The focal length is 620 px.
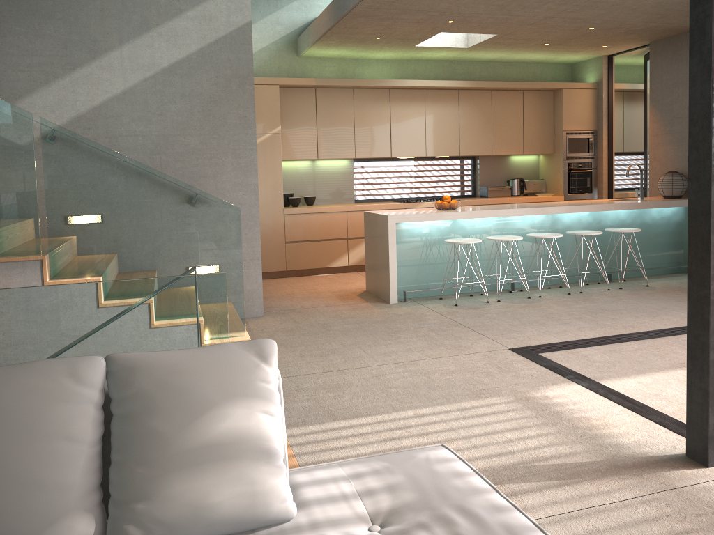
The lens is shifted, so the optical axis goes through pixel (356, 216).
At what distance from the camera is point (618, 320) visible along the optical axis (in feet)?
17.4

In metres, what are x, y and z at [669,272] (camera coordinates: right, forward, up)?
(3.78, 7.47, -0.68)

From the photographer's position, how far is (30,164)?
4013 mm

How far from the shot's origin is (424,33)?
7276 mm

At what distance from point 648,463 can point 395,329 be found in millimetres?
2671

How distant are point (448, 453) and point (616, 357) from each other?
2.72 meters

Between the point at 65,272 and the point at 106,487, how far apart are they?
276 cm

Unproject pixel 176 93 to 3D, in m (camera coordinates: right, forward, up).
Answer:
(-1.62, 5.52, 1.09)

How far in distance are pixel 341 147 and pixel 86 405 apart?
6910mm

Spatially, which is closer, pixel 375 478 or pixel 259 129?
pixel 375 478

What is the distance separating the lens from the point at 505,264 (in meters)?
6.80

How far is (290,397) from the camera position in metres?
3.71

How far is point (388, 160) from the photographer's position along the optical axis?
29.8 ft

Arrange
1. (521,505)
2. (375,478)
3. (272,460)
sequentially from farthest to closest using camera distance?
(521,505), (375,478), (272,460)

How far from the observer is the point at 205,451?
1605 mm

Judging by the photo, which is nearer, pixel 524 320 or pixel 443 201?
pixel 524 320

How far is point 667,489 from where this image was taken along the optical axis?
2.54 m

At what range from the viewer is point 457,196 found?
9464 millimetres

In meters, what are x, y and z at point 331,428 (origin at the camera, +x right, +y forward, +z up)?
(-0.13, 3.24, -1.12)

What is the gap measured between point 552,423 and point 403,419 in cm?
78

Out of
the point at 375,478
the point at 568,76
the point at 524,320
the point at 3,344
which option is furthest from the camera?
the point at 568,76

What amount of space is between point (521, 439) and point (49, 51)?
474cm

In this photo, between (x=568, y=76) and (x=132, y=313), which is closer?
(x=132, y=313)
